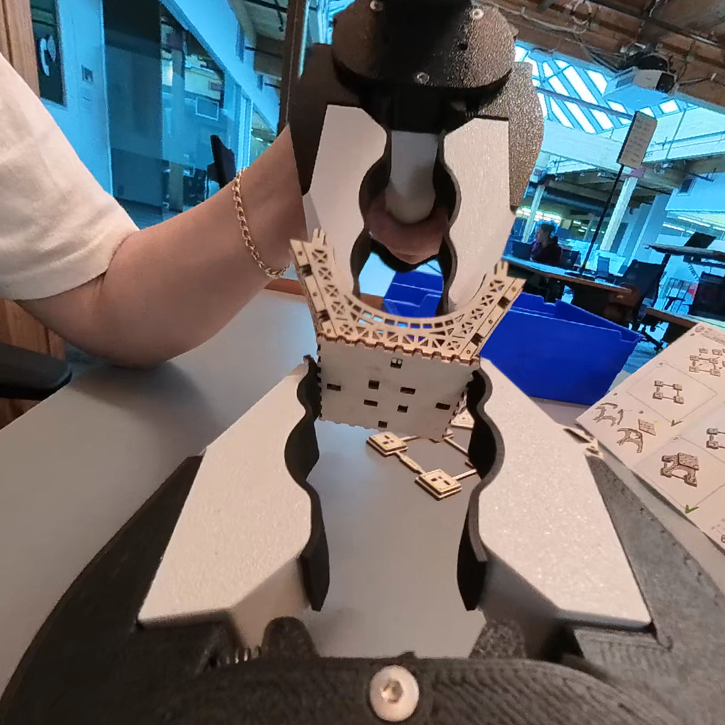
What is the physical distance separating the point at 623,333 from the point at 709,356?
129 mm

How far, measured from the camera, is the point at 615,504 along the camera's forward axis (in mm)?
74

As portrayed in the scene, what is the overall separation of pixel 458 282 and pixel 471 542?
3.74 inches

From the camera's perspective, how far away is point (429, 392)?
128 mm

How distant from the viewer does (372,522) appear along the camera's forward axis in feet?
0.817

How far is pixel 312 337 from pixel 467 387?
467 millimetres

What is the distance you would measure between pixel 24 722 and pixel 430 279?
65.0cm

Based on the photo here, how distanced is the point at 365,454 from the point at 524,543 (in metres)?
0.259

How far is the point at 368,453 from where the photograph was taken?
1.066 feet

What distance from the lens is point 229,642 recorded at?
6.1cm

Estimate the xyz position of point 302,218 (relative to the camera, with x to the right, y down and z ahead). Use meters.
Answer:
(-0.037, -0.092, 0.288)

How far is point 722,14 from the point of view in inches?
170.29

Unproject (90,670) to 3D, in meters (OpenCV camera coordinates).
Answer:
(-0.035, 0.040, 0.054)

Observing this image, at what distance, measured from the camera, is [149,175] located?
5.327m

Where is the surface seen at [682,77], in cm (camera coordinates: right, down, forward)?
(371.3, -325.1, 490.5)

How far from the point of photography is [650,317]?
3949mm

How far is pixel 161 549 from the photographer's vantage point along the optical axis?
2.78 inches
